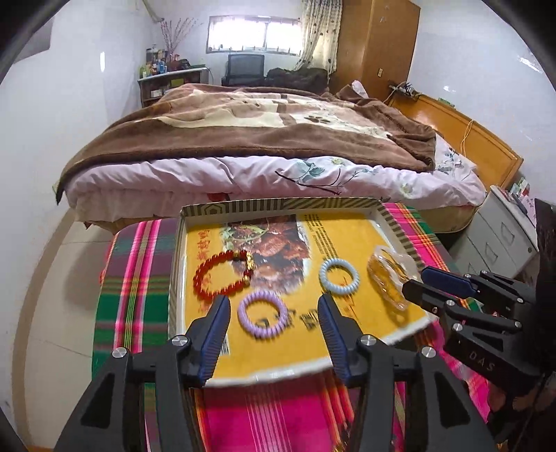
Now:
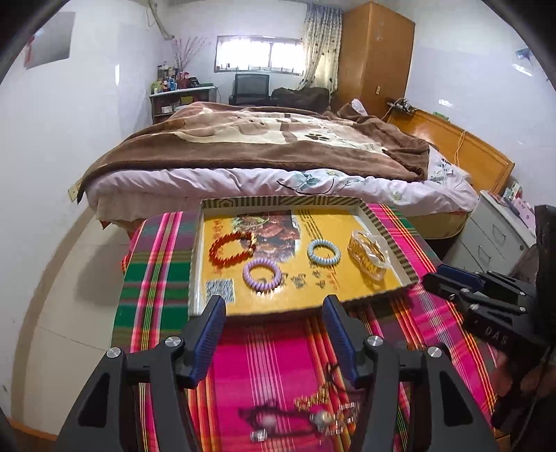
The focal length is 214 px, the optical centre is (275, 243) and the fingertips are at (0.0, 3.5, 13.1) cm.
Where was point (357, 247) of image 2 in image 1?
[379, 267]
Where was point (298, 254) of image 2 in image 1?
[307, 281]
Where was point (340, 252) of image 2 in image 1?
[358, 276]
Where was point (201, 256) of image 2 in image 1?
[184, 285]
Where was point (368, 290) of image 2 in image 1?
[392, 324]
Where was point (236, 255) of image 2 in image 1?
[228, 286]
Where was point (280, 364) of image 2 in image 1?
[290, 427]
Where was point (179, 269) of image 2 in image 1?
[156, 306]
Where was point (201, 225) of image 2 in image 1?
[181, 240]
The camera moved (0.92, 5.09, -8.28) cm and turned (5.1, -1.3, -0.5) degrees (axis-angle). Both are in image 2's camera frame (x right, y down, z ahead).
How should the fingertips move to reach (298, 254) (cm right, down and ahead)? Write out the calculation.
Match in image 1: (307, 281)
Lens distortion: small
With the camera's turn undone = (307, 281) rotated by (-5.1, 1.3, 0.5) degrees = (312, 302)
Parallax in y = 302 - 254 = 48 px
Pixels from centre = 302 - 243 = 59 px
Depth = (focal length * move down - pixels from centre * move ahead) / parallax = (214 * 5.09 - 59 * (-8.28)) / 48 = (1089.26 - (-488.52)) / 48 = 1577.78 / 48 = 32.9 cm
Right of the camera = (x - centre x) * depth / focal length = (298 - 275) * 32.9 / 214 = 3.5 cm
Down from the camera = (y - centre y) * depth / focal length = (254 - 243) * 32.9 / 214 = 1.7 cm
From the fingertips = (right, down, depth) - fingertips = (3.5, 1.7, 32.9) - (0.0, 3.5, 13.1) = (3.5, -1.8, 19.8) cm
Between the fingers? no
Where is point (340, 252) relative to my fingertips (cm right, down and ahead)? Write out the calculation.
Match in image 1: (358, 276)
Lens distortion: small
With the camera's turn undone = (358, 276) rotated by (-5.1, 1.3, 0.5) degrees = (365, 297)
Parallax in y = 297 - 252 = 45 px
Pixels from centre = 297 - 243 = 54 px
Depth = (focal length * move down - pixels from centre * move ahead) / parallax = (214 * 5.09 - 54 * (-8.28)) / 45 = (1089.26 - (-447.12)) / 45 = 1536.38 / 45 = 34.1 cm
Right of the camera ~ 10.6 cm
Down from the camera ~ 1.6 cm
From the fingertips = (right, down, depth) - fingertips = (10.6, 1.6, 34.1) - (0.0, 3.5, 13.1) = (10.6, -1.9, 21.0) cm
Between the fingers? no
